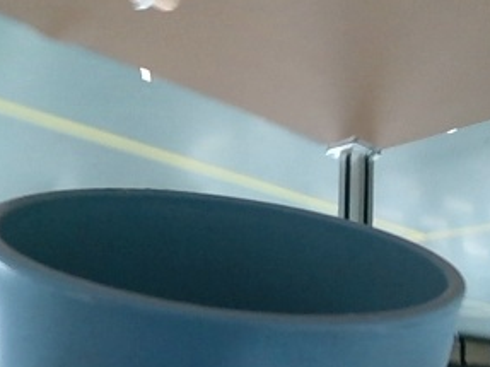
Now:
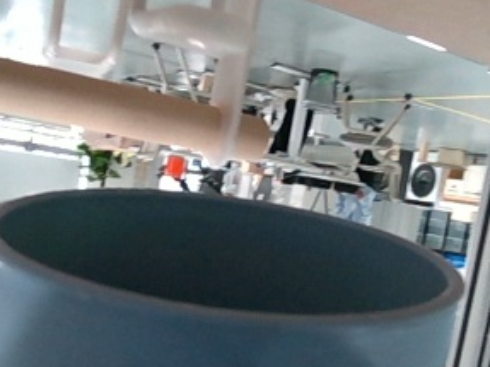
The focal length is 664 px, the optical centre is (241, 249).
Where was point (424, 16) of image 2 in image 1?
[267, 91]
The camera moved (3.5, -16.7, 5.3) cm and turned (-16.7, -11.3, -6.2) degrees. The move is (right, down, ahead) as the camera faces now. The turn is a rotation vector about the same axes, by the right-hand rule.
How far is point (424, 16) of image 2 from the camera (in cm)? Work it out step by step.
In image 1: (267, 91)
Lens distortion: small
With the camera's turn undone = (267, 91) rotated by (16.7, 11.3, 6.2) degrees = (445, -133)
Parallax in y = -133 - 16 = -149 px
Pixels from centre = -133 - 249 = -382 px
Depth = (focal length * move down - pixels from centre * move ahead) / parallax = (664 * (-16.7) - (-382) * 5.3) / (-149) = (-11088.8 - (-2024.6)) / (-149) = -9064.2 / (-149) = 60.8 cm
